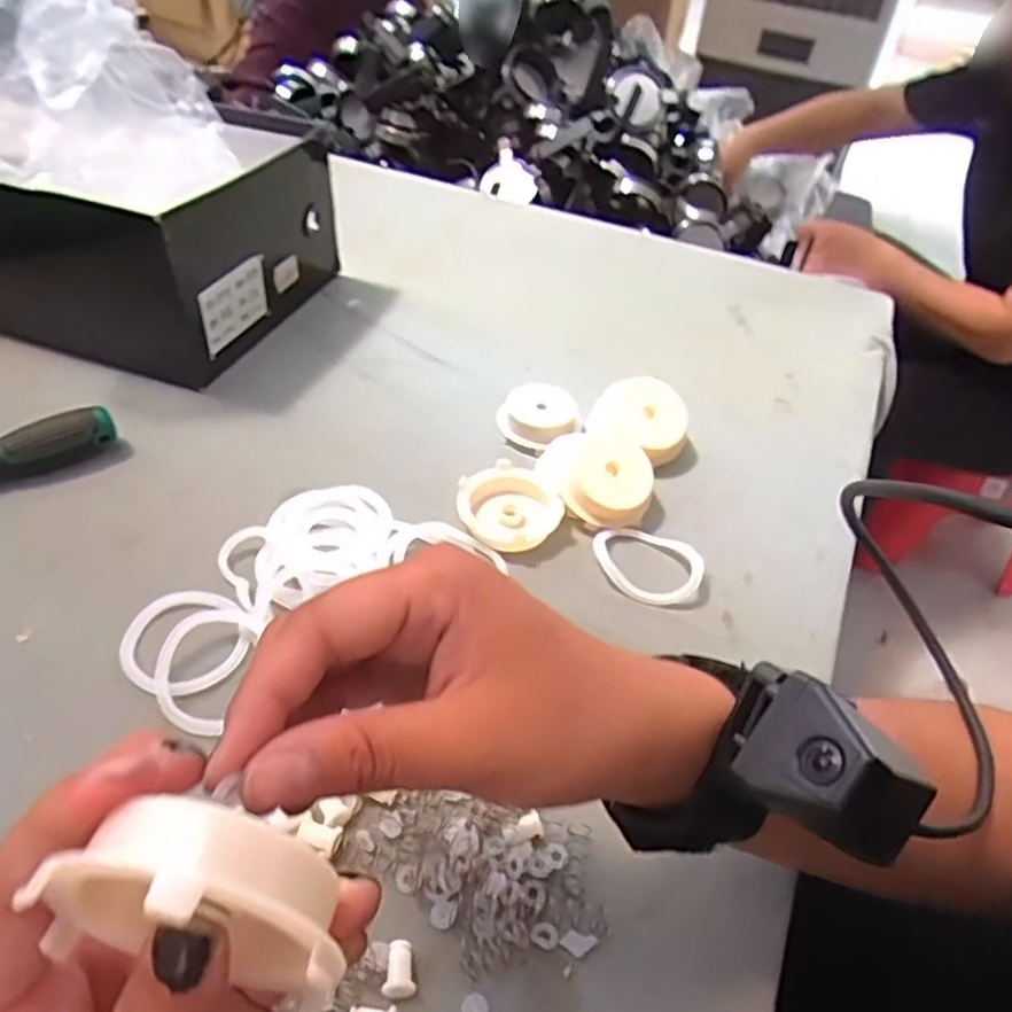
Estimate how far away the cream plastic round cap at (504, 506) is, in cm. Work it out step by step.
Edges: (464, 476), (536, 548)
Actual size: about 5.9 cm
Size in pixels = sqrt((536 - 464)^2 + (548 - 476)^2) = 102 px
Focal length: about 740 px
Distance = focal length * actual size / size in pixels = 740 * 5.9 / 102 = 42.8 cm
